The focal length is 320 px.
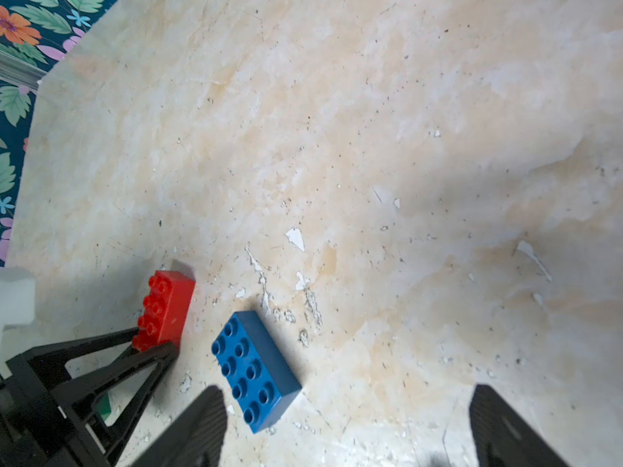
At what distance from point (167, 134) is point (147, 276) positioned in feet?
0.47

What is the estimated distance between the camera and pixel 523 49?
0.15 m

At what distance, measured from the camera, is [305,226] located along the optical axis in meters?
0.22

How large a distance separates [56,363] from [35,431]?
0.05 m

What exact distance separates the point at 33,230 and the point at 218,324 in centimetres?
50.3

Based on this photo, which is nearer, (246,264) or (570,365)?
(570,365)

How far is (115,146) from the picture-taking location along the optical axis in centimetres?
43.7

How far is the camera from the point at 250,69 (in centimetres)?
29.0

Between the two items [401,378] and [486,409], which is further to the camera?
[401,378]

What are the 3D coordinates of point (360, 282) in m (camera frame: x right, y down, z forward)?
(0.031, 0.027, 0.193)

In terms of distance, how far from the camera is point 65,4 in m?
0.55

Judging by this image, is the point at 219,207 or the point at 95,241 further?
the point at 95,241

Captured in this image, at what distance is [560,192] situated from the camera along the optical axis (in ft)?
0.45

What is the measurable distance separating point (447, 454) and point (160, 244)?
0.29 m

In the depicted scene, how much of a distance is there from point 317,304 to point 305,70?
0.17 m

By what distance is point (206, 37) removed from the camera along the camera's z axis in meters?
0.34

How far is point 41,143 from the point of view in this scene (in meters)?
0.63

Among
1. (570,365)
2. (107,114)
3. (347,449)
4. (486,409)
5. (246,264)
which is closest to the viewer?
(486,409)

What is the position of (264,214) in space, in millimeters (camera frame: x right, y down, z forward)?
(-34, -14, 250)

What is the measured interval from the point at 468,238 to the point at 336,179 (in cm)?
9.2

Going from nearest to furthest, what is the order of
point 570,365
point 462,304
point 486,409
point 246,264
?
point 486,409
point 570,365
point 462,304
point 246,264

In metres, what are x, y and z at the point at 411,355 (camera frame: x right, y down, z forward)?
(0.054, 0.060, 0.169)

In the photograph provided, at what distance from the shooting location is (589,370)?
12.4cm
